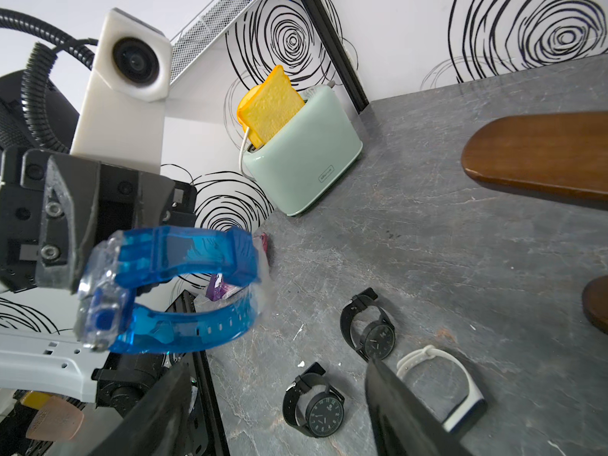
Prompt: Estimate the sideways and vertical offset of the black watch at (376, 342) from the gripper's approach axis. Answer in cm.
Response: Move 10.2 cm to the right and 13.6 cm down.

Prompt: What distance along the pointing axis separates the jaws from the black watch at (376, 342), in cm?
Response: The black watch at (376, 342): 13.0 cm.

